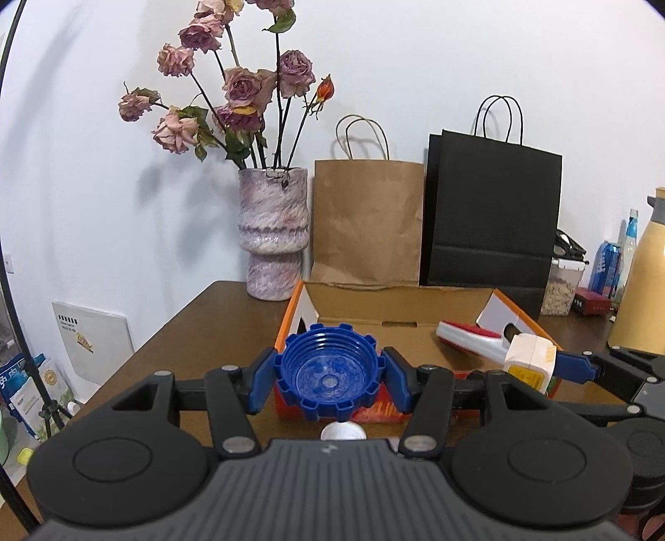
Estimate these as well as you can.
**Question:** What's the camera depth reading for the brown wooden table at [216, 320]? (in centimetres) No need to be exact. Spell it out.
**Answer:** Forty-eight centimetres.

**Question:** Give me the depth of the blue ribbed cap at [329, 374]. (in centimetres) No need to be exact. Spell it out.
**Answer:** Fourteen centimetres.

**Question:** Any idea how far point [286, 298] is from the red cardboard box at [415, 299]? (in centimetres) No need to be exact. Spell it out.
**Answer:** Twenty-four centimetres.

**Question:** How far away does the red cardboard box at [415, 299] sit from the point where this was shot? (in centimetres) No need to be exact. Spell it out.
**Answer:** Forty-eight centimetres.

**Question:** What's the distance to point [286, 298] from the camera position? (in centimetres) No need to be exact. Spell it out.
**Answer:** Fifty-seven centimetres.

**Question:** Which object lies further away from the lens, point [360, 65] or point [322, 408]?
**Answer:** Point [360, 65].

